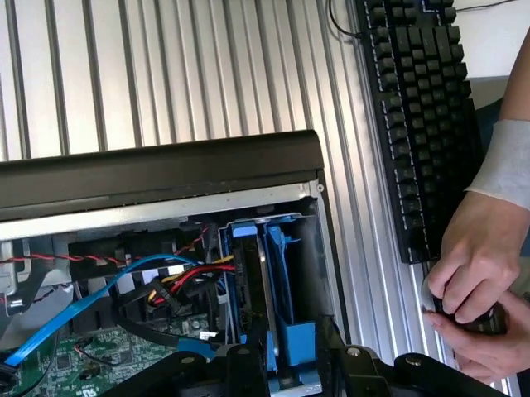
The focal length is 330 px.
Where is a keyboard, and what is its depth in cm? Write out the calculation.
Location: (427, 128)
Edges: (378, 133), (474, 115)
Size in the image = √((474 − 378)² + (133 − 115)²) = 98 px
True size ≈ 12.1 cm
Distance = focal length × true size ÷ size in the image = 330 × 12.1 ÷ 98 = 40.7 cm
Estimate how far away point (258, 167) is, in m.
0.21
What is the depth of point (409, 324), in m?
0.40
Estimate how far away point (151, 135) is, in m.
0.37
